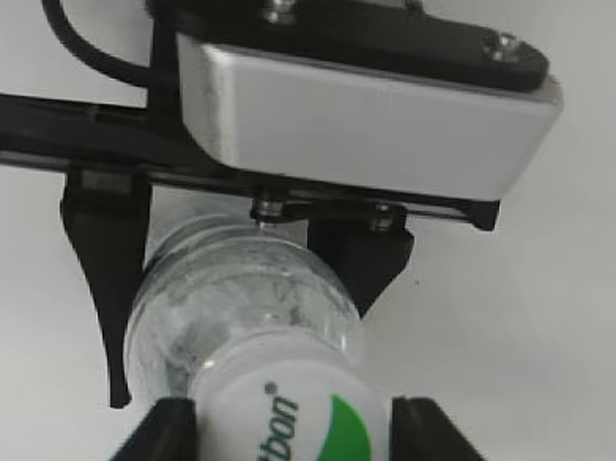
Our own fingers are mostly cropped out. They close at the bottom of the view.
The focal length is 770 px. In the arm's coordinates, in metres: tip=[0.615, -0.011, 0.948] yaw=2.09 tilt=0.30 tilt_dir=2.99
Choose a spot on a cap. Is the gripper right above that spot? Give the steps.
Cap: at (295, 453)
Where the gripper would land: (296, 456)
Offset right in the image ≈ -0.004 m
Offset up in the image ≈ 0.007 m
Image right, in the arm's axes = (cos(yaw), sin(yaw)) = (cos(2.09), sin(2.09)) = (-0.496, 0.868)
Image up, in the arm's axes = (-sin(yaw), cos(yaw)) = (-0.868, -0.496)
Move = offset right × image right + offset up × image up = -0.004 × (-0.496, 0.868) + 0.007 × (-0.868, -0.496) = (-0.004, -0.007) m
Target = tip + move = (0.615, -0.011) + (-0.004, -0.007) = (0.611, -0.018) m
Distance to move = √((-0.004)² + (-0.007)²) = 0.008 m
Lined up (within 0.02 m)? 0.008 < 0.02, so yes
